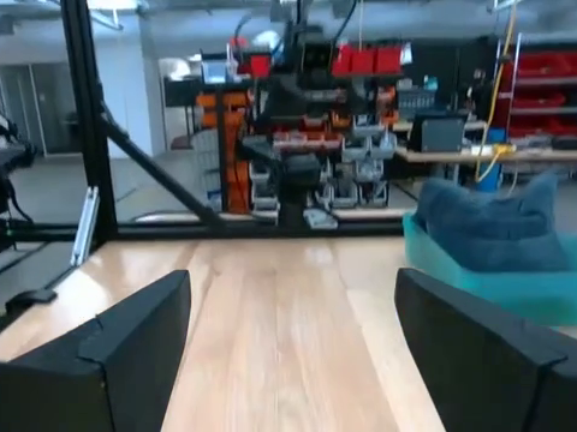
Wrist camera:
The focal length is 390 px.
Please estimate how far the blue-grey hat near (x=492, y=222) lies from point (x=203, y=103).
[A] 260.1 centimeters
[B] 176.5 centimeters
[A]
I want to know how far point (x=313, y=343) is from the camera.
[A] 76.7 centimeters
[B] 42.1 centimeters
[B]
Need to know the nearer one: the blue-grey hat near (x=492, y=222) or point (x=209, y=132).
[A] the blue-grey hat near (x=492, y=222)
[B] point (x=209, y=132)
[A]
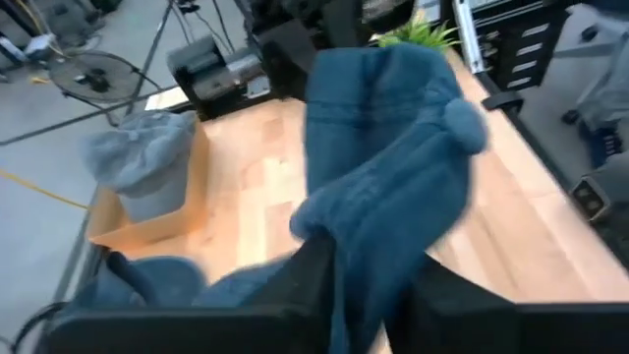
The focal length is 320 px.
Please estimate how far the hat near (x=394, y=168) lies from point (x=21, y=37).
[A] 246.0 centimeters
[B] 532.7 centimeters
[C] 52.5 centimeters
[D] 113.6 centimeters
[B]
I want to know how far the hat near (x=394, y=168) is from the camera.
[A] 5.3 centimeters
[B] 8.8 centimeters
[B]
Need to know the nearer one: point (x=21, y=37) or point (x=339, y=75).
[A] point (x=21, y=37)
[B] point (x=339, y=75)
[B]
